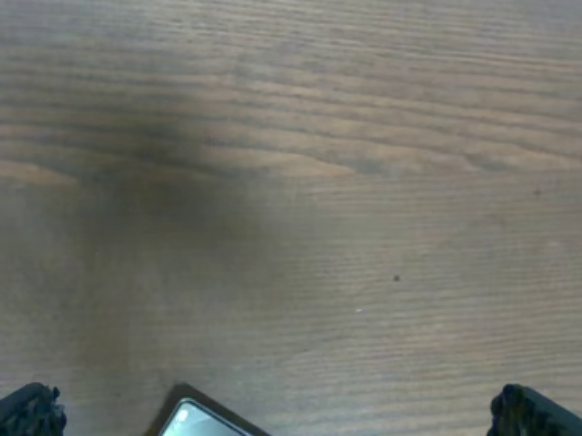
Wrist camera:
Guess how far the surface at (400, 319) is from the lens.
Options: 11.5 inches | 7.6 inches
11.5 inches
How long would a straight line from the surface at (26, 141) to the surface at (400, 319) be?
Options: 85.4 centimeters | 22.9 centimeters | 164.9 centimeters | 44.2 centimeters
22.9 centimeters
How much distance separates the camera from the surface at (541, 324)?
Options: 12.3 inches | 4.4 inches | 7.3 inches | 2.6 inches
12.3 inches
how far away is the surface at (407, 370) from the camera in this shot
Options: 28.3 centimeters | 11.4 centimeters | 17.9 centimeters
28.3 centimeters
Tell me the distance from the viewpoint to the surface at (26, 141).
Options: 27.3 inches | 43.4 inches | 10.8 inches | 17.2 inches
10.8 inches
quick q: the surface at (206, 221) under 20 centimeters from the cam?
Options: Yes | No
No
